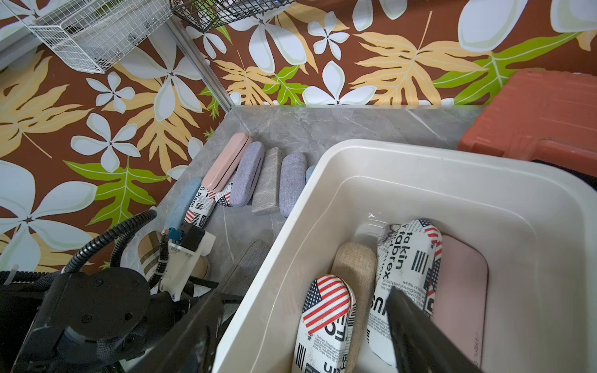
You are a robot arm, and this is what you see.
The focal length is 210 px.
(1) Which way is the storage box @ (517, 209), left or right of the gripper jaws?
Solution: right
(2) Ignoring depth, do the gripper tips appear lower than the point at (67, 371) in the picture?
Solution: no
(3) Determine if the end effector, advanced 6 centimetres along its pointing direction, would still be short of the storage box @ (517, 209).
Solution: yes
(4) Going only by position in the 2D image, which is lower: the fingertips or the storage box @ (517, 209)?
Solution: the fingertips
